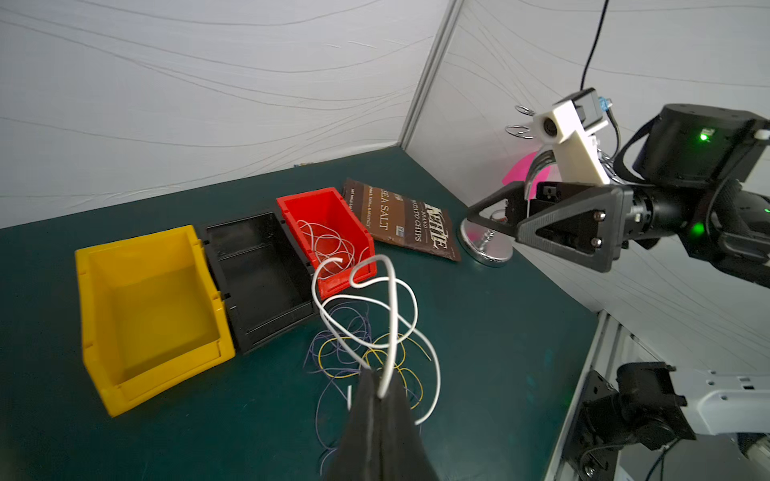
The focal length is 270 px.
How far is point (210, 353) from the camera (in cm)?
32.8
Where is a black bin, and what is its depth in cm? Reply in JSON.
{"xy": [266, 332], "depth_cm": 36.3}
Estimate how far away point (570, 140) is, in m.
0.248
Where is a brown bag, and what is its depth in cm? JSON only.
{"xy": [408, 220], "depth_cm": 62.6}
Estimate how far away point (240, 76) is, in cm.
48.5
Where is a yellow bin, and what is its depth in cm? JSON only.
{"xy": [96, 316], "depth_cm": 28.9}
